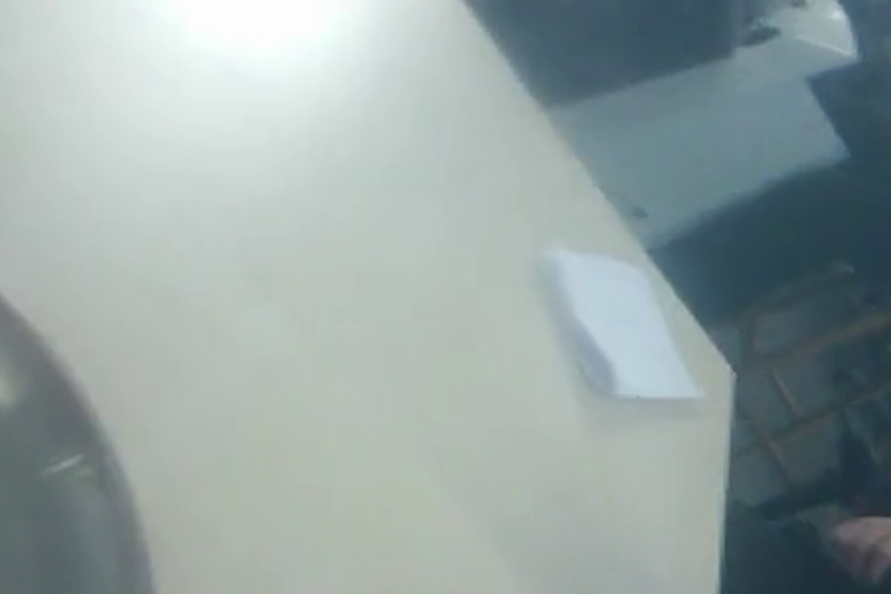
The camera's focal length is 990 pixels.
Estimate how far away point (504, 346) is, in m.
0.53
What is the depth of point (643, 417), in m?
0.61
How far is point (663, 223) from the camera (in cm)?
165.0
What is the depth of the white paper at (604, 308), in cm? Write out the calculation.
Real span ≈ 10.3 cm
Edge pixels: (578, 252), (649, 400)
Span in pixels = √((649 - 578)² + (400 - 252)²) = 164 px
Depth = focal length · real span / span in pixels = 990 · 10.3 / 164 = 62.2 cm
